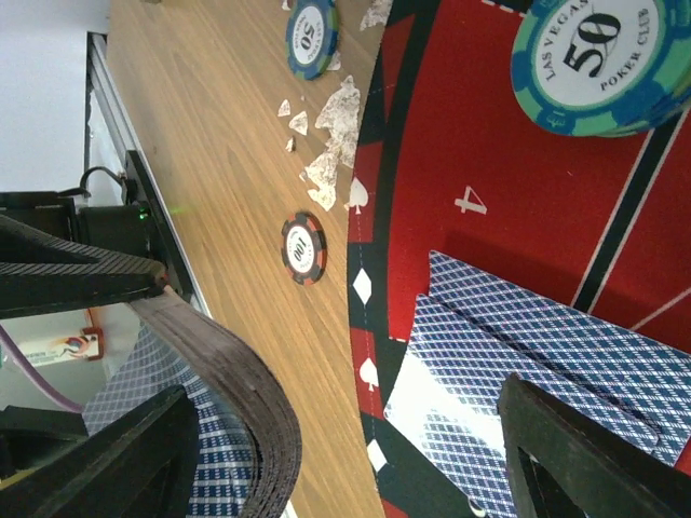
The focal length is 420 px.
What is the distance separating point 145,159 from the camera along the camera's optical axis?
0.45 meters

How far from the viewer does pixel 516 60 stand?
11.0cm

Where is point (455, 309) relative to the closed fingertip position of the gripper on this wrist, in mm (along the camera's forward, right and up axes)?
(58, 39, 15)

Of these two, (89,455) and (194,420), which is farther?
(194,420)

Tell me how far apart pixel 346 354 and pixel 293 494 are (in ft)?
0.44

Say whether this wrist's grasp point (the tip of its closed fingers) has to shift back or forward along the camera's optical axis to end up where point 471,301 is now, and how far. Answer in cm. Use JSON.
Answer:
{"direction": "forward", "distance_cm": 5.0}

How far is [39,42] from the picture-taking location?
51.6cm

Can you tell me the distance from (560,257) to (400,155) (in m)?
0.07

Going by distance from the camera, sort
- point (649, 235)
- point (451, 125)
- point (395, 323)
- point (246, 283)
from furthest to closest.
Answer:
point (246, 283)
point (395, 323)
point (451, 125)
point (649, 235)

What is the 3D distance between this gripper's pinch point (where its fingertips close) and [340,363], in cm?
12.8

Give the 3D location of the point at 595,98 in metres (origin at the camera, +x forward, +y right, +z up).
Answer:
(0.097, 0.058, 0.038)

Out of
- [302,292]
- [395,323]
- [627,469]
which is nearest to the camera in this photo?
[627,469]

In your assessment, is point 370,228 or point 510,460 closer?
point 510,460

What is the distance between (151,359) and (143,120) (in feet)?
1.27

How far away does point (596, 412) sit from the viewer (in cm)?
11.8

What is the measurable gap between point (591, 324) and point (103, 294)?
125 millimetres

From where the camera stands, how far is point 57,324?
755 mm

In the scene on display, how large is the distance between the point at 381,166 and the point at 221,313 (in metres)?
0.21

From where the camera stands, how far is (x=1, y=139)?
58.1 cm

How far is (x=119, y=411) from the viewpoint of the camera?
4.94 inches

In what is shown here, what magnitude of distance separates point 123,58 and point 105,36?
0.453 feet

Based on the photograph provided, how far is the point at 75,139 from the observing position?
2.113ft

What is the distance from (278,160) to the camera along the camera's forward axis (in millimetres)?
243

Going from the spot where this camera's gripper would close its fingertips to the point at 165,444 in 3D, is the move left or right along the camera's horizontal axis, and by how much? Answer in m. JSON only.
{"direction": "left", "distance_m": 0.037}

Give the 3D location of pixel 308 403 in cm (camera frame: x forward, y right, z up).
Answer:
(25.3, -2.3, -8.5)

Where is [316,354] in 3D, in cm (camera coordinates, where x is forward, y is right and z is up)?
(23.9, -1.7, -5.3)

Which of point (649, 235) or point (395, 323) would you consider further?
point (395, 323)
